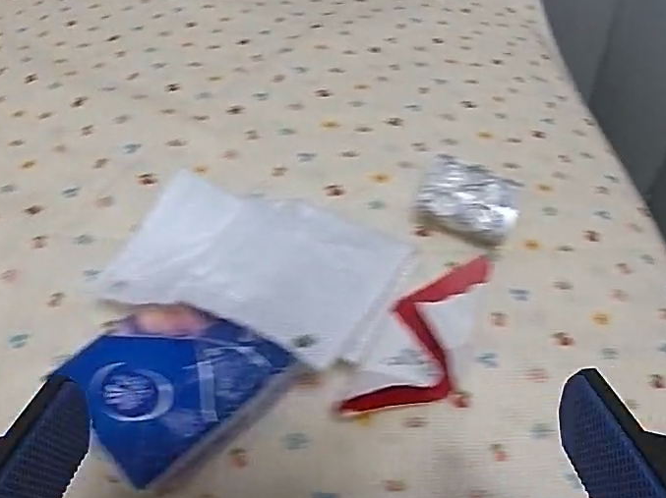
Prompt: If an editor dragged the two together until they overlapped, respecting occlusion by depth, which of the blue packet located at (x=180, y=403) or the crumpled foil ball would stay fully visible?
Response: the blue packet

Prompt: If pixel size alone were used to judge real size, would that method overestimate or underestimate the blue packet located at (x=180, y=403) relative to the crumpled foil ball?
Response: overestimate

Prompt: A guess about which side of the crumpled foil ball the blue packet located at (x=180, y=403) is on turned out incorrect. Which side was guessed, left or right?
Response: right

Prompt: If you kept only the pixel columns with index below width / 2, would the crumpled foil ball still be visible?
Response: no

Prompt: If you ran np.fliplr on the photo, which side would the blue packet located at (x=180, y=403) appear on, left or right?
Response: right

